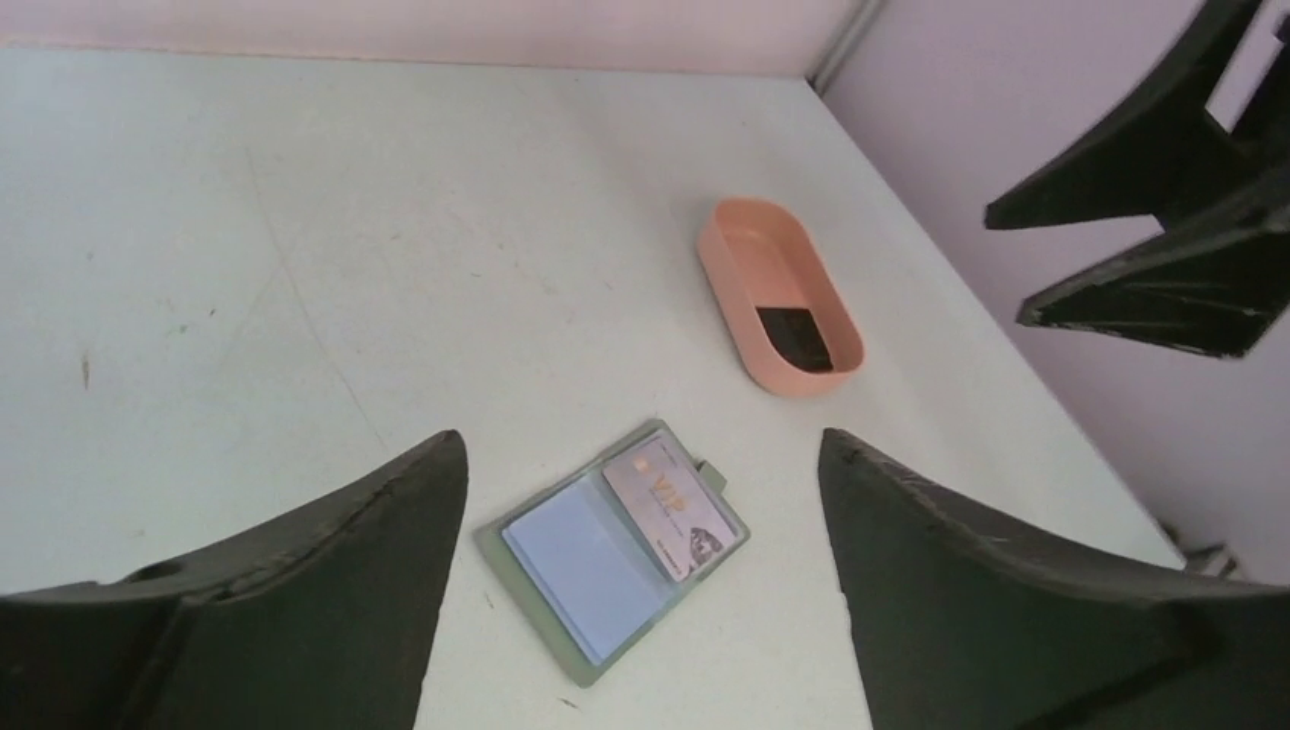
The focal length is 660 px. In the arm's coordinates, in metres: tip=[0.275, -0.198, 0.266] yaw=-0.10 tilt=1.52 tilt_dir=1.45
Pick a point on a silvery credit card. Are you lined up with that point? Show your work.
Silvery credit card: pixel (651, 475)
Where the gripper would land if lowered straight down: (462, 671)
Gap right in the picture ≈ 0.102 m
Gap up in the picture ≈ 0.127 m
Picture right, in the arm's axes = (cos(yaw), sin(yaw)) = (cos(-0.10), sin(-0.10)) = (0.995, -0.100)
Picture up, in the arm's axes = (-sin(yaw), cos(yaw)) = (0.100, 0.995)
Move = gap right × picture right + gap up × picture up = 0.102 × (0.995, -0.100) + 0.127 × (0.100, 0.995) = (0.114, 0.116) m
Target = tip + move = (0.275, -0.198) + (0.114, 0.116) = (0.389, -0.082) m
Distance to move = √(0.114² + 0.116²) = 0.163 m
Lined up (within 0.02 m)? 0.163 ≥ 0.02, so no
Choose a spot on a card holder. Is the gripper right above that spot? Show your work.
Card holder: pixel (594, 589)
Where the gripper would land if lowered straight down: (462, 671)
Gap right in the picture ≈ 0.068 m
Gap up in the picture ≈ 0.048 m
Picture right, in the arm's axes = (cos(yaw), sin(yaw)) = (cos(-0.10), sin(-0.10)) = (0.995, -0.100)
Picture up, in the arm's axes = (-sin(yaw), cos(yaw)) = (0.100, 0.995)
Move = gap right × picture right + gap up × picture up = 0.068 × (0.995, -0.100) + 0.048 × (0.100, 0.995) = (0.072, 0.041) m
Target = tip + move = (0.275, -0.198) + (0.072, 0.041) = (0.347, -0.157) m
Distance to move = √(0.072² + 0.041²) = 0.083 m
Lined up (within 0.02 m)? 0.083 ≥ 0.02, so no
